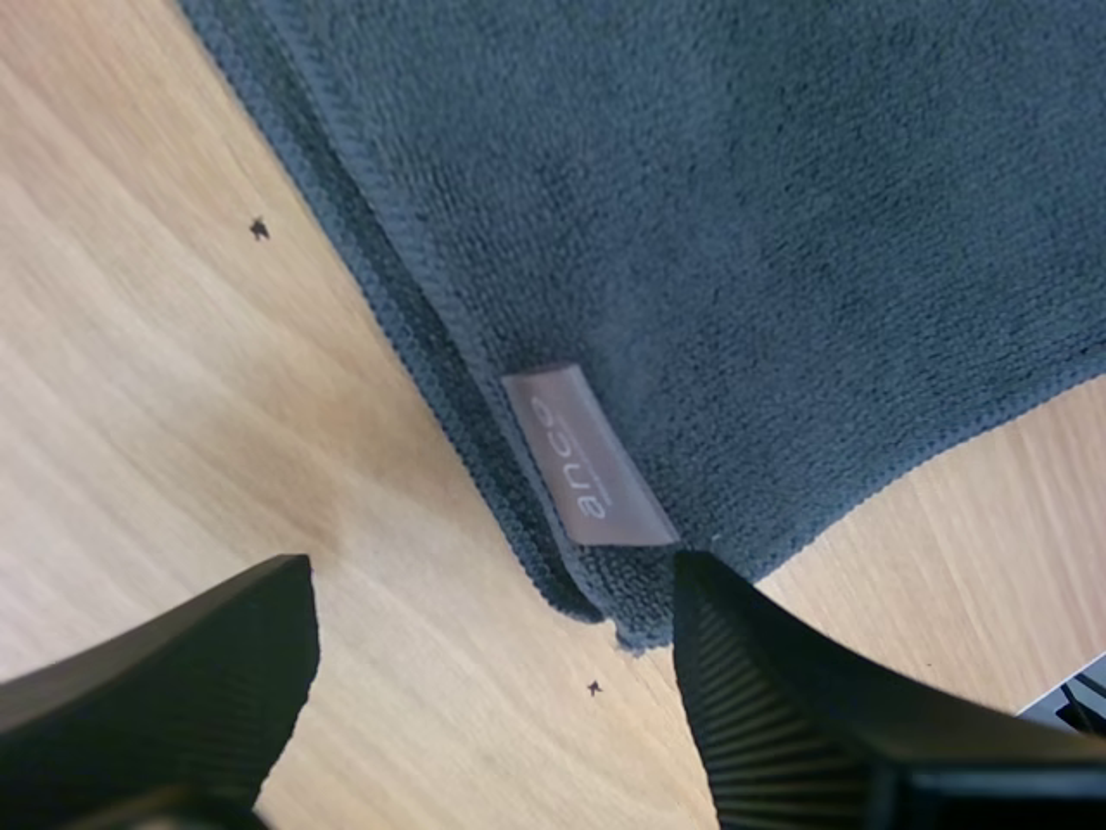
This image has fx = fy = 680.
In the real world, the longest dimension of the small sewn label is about 4 cm.
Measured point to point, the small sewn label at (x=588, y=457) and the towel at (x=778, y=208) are 6 cm apart.
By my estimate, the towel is 13 cm from the camera.
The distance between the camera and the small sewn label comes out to 13 cm.
